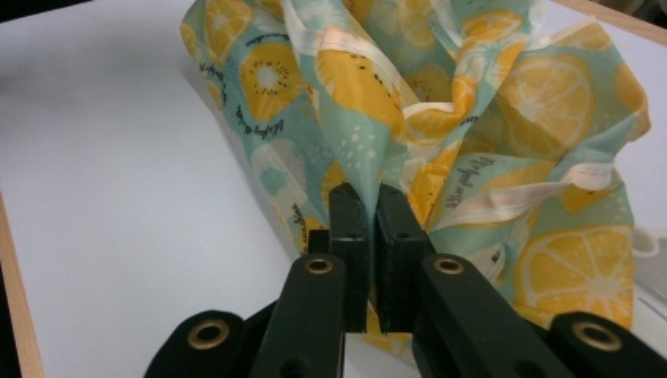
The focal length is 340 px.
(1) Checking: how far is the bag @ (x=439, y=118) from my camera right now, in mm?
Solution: 136 mm, roughly.
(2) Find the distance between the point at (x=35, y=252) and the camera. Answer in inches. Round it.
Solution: It's about 8 in away.
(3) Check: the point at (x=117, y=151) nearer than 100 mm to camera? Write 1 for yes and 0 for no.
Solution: 0
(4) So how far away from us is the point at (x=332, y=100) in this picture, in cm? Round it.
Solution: I'd say 11 cm.
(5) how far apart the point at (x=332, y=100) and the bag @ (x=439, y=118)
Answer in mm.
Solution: Roughly 48 mm.
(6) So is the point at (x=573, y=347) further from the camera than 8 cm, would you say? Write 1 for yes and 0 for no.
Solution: 0
